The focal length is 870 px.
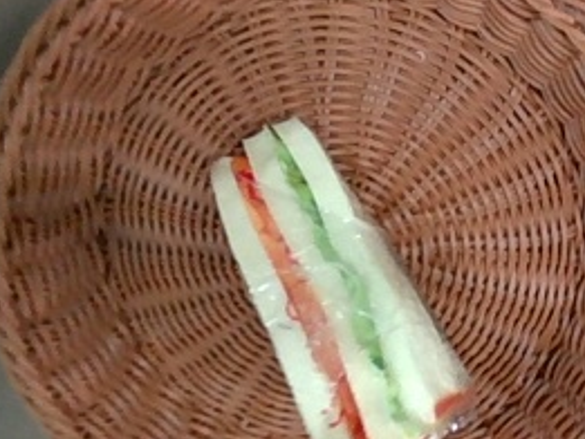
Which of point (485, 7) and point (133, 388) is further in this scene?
point (133, 388)

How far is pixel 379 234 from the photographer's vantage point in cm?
37.2

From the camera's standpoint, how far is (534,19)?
0.32 meters

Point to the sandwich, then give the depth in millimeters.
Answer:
(332, 310), 313 millimeters

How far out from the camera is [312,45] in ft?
1.21

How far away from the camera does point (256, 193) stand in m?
0.35

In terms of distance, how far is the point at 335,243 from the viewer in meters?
0.33

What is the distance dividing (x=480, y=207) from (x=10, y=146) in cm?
19.2

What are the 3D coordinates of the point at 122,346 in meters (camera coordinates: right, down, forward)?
(-0.078, 0.059, 0.415)

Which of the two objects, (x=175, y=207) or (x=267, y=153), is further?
(x=175, y=207)

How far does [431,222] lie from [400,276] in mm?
48

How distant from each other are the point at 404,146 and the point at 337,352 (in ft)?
0.35

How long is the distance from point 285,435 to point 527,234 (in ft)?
0.50

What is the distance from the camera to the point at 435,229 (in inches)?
14.76

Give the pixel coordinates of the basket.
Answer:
(108, 92)

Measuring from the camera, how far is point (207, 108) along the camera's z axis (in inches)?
15.04

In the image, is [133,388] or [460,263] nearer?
[460,263]

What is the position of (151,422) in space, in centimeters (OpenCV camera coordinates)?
(-6.4, 9.4, 41.2)

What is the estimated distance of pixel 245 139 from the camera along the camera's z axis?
1.196 feet
